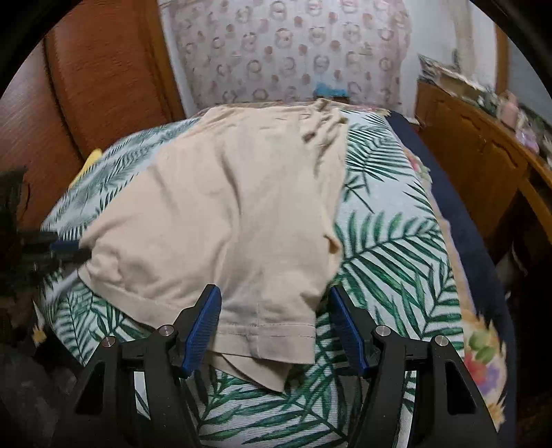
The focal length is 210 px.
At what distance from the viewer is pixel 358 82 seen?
1459mm

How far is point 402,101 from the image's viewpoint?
146.2 centimetres

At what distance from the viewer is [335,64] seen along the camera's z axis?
1394 millimetres

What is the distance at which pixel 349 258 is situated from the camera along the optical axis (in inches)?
5.64

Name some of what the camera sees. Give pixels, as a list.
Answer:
- wooden door (103, 69)
- shirt (224, 213)

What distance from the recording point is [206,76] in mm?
1631

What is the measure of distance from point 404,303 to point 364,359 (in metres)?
0.070

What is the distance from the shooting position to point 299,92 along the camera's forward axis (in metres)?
1.678

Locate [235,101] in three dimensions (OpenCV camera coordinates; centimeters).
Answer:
(-40.3, -133.1, 182.8)

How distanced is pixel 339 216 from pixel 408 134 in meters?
1.155

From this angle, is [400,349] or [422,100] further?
[422,100]

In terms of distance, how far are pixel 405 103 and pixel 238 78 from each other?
1.606 metres

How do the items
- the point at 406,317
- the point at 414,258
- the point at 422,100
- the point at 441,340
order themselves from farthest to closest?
the point at 422,100 → the point at 414,258 → the point at 406,317 → the point at 441,340

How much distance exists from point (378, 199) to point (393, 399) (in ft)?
0.541

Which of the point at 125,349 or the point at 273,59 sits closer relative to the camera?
the point at 125,349

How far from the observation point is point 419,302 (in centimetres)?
11.4

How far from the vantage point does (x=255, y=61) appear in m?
1.488

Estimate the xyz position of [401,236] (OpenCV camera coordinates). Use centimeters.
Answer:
(9.9, 0.2, 14.8)
